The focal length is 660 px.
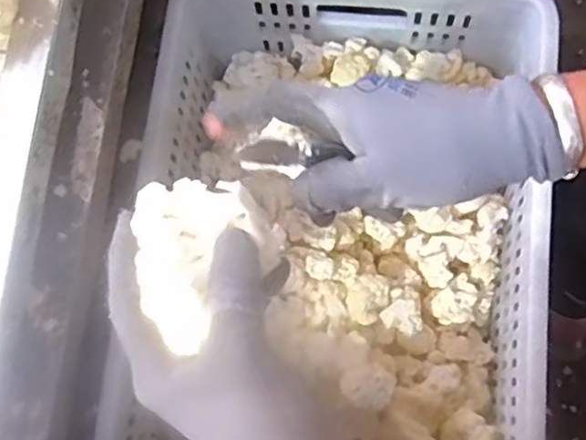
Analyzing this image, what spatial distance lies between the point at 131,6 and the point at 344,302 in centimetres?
31.1

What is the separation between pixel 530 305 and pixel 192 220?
321 millimetres

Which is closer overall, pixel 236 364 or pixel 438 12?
pixel 236 364

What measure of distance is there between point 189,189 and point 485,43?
1.453ft

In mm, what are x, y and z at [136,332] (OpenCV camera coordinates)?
(-75, 54, 318)

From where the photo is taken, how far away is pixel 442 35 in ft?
2.208

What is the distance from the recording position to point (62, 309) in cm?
44.2

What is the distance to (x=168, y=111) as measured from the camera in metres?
0.628

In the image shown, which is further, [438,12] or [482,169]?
[438,12]

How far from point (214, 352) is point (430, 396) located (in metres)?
0.356

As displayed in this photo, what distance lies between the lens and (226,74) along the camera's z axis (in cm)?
74.0

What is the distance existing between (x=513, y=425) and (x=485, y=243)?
0.175m

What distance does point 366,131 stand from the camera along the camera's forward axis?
0.314 metres

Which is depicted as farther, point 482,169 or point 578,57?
point 578,57

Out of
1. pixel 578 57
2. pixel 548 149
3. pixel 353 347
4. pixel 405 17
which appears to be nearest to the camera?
pixel 548 149

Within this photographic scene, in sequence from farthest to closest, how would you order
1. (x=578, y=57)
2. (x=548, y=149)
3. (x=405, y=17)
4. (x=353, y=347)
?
1. (x=578, y=57)
2. (x=405, y=17)
3. (x=353, y=347)
4. (x=548, y=149)

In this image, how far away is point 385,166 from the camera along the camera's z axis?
312mm

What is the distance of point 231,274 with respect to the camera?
30.6cm

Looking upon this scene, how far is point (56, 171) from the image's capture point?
45.6 centimetres

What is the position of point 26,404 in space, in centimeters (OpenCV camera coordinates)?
(-16.8, 11.7, 42.0)

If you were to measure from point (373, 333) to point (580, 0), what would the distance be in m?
0.568

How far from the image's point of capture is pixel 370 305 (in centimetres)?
60.6

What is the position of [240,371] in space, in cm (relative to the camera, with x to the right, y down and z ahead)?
(-2.3, 6.8, 29.5)
